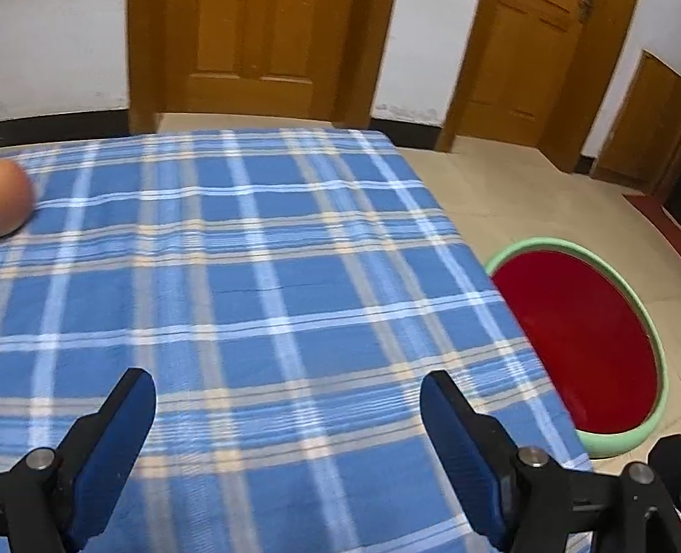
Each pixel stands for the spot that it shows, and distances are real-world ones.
Measured point to point, pixel (28, 344) and pixel (545, 432) are 34.1 cm apart.
From where the picture was taken, pixel (355, 405) is about 23.0 cm away.
The depth offset of pixel (254, 120) relative to pixel (243, 24) is 26.2 cm.
Looking at pixel (28, 344) and pixel (76, 262), the one further back is pixel (76, 262).
The distance between the lens and pixel (545, 432) is 23.5 cm.
